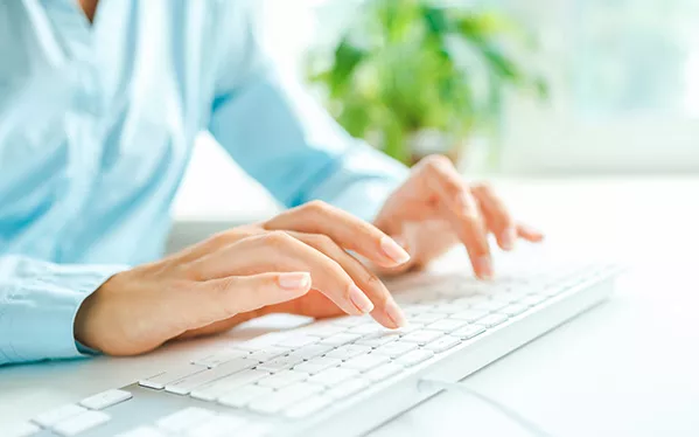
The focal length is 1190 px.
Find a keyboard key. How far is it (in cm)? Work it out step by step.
Pixel: (209, 375)
Endpoints: (166, 390), (254, 360)
Apparent span = √((254 - 166)² + (390 - 360)²) = 93 px
Physical span ≈ 3.9 cm
Distance = focal length · physical span / apparent span = 1190 · 3.9 / 93 = 49.9 cm
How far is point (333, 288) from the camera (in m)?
0.550
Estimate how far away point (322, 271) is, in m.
0.555
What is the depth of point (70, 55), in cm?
70.8
